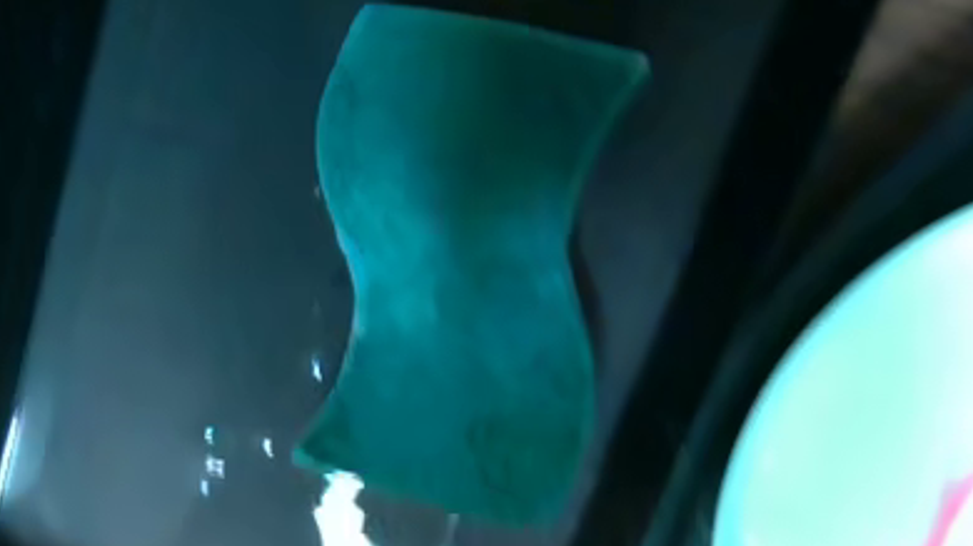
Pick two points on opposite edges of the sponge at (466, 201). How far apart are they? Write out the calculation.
Actual span: about 11.3 cm
Edges: (418, 502), (496, 20)
Span in pixels = sqrt((496 - 418)^2 + (502 - 20)^2) = 488 px
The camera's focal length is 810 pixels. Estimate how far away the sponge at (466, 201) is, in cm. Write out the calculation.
Depth = focal length * actual span / span in pixels = 810 * 11.3 / 488 = 18.8 cm
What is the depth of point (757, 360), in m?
0.200
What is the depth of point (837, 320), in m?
0.190
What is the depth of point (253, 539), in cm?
24.2
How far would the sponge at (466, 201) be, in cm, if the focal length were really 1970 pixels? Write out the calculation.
Depth = focal length * actual span / span in pixels = 1970 * 11.3 / 488 = 45.6 cm
